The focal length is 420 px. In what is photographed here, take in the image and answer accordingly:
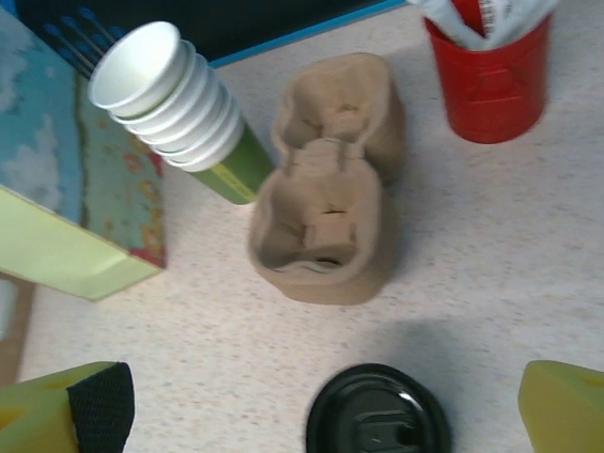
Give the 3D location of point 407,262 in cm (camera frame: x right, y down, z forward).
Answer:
(9.4, 3.2, 36.9)

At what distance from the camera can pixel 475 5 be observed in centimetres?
34.8

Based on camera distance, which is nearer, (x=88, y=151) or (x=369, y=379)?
(x=369, y=379)

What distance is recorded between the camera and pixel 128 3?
1.939 feet

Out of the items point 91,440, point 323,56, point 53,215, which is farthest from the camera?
point 323,56

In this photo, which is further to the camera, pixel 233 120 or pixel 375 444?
pixel 233 120

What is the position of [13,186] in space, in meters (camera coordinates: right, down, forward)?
(-0.235, -0.033, 0.346)

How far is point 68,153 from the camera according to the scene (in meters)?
0.416

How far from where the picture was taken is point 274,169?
0.465 meters

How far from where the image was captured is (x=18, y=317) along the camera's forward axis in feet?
1.784

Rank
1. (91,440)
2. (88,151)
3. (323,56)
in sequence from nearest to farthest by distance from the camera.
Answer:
1. (91,440)
2. (88,151)
3. (323,56)

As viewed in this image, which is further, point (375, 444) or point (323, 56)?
point (323, 56)

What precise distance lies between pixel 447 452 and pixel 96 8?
685 millimetres

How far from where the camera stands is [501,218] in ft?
1.147

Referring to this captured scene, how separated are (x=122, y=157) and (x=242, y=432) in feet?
1.094

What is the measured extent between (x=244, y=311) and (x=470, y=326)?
21.3 cm

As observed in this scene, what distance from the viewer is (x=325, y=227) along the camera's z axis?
0.353 m

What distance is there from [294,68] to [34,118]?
1.003ft

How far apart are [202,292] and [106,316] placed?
5.43 inches

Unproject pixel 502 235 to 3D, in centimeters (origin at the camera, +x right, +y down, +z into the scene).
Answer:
(16.8, 0.8, 34.3)

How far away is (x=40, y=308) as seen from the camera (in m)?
0.559

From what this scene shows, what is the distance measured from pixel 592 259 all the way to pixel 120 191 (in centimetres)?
45.6

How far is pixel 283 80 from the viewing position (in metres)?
0.548
